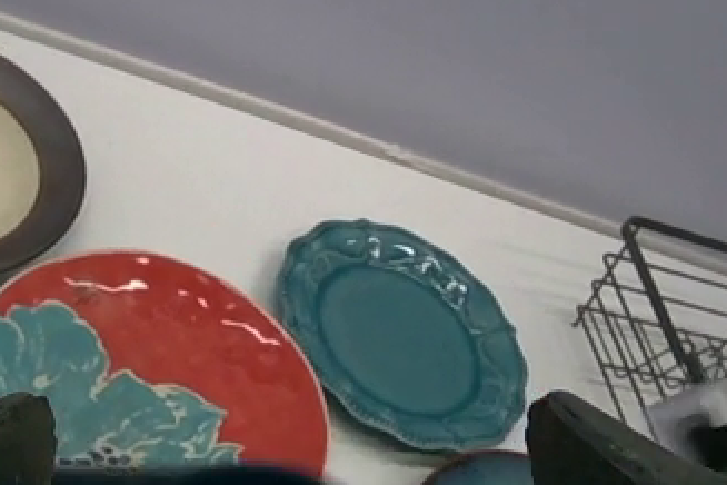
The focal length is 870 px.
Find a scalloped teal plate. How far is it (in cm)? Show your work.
Pixel: (403, 337)
Opposite edges: (304, 237), (504, 437)
Size in the image = sqrt((504 - 304)**2 + (437 - 237)**2) = 283 px
Real size ~ 20.1 cm
Distance = focal length * real size / size in the image = 870 * 20.1 / 283 = 61.8 cm
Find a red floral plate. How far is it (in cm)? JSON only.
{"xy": [163, 370], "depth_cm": 52.0}
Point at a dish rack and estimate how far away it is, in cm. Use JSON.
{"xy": [685, 292], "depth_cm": 88.3}
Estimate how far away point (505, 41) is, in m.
0.745
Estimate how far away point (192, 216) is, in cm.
62.6
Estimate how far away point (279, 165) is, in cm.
70.9
